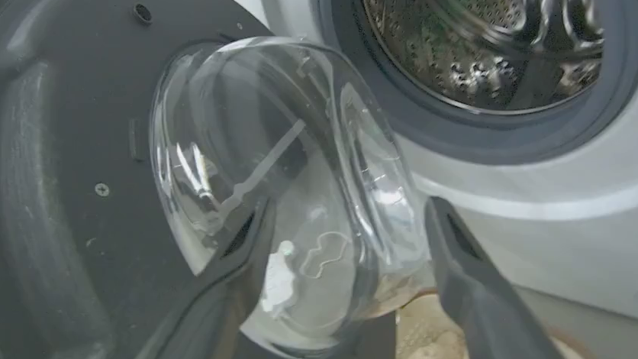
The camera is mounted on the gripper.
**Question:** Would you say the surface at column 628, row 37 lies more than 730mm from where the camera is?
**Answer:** No

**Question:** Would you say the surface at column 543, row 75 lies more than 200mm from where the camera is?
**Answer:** Yes

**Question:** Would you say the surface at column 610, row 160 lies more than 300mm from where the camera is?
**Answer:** Yes

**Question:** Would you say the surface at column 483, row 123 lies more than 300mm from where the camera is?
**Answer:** Yes

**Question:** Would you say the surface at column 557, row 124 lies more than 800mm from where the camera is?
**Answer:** No

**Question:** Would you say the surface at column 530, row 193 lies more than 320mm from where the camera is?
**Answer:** Yes

